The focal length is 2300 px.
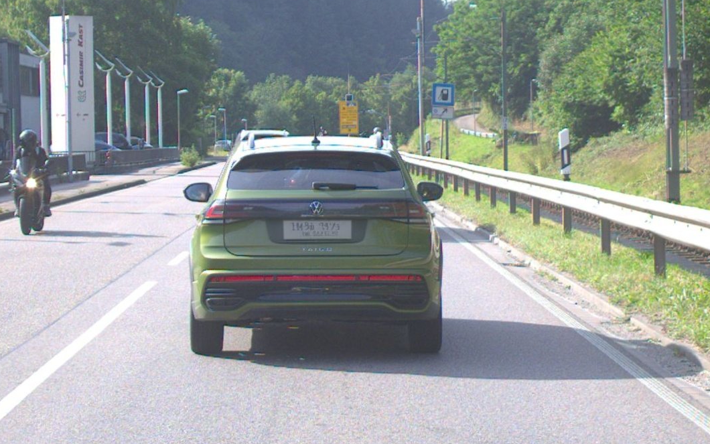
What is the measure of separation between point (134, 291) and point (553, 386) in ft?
28.6

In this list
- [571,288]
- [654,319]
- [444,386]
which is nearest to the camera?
[444,386]

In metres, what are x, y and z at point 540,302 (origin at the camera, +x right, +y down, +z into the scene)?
(1.69, 0.73, 21.03)

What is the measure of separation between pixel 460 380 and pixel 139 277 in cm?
1044

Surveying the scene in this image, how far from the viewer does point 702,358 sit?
15564 mm

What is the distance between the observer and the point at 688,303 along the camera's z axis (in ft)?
59.9

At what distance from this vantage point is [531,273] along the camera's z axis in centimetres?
2521

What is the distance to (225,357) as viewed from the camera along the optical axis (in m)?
15.1

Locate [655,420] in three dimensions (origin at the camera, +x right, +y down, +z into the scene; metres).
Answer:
(1.62, 1.06, 12.45)

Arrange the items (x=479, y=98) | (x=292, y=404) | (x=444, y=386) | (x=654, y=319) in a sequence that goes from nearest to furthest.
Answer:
(x=292, y=404)
(x=444, y=386)
(x=654, y=319)
(x=479, y=98)

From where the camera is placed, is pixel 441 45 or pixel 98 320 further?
pixel 441 45

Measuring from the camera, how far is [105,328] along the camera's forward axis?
18115mm

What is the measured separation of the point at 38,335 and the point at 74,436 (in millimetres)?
5866

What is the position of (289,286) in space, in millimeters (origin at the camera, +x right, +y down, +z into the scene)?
(-414, 408, 14513)

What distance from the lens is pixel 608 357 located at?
52.3 feet

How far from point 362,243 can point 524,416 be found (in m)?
2.51

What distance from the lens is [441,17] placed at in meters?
69.2

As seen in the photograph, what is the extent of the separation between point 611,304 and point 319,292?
22.1 feet

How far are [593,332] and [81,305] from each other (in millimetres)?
4958

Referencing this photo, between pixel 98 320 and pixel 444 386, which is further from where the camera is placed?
pixel 98 320

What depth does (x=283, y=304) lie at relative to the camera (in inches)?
569

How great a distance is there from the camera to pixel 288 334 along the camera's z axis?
14732mm

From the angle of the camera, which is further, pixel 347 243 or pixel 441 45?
pixel 441 45
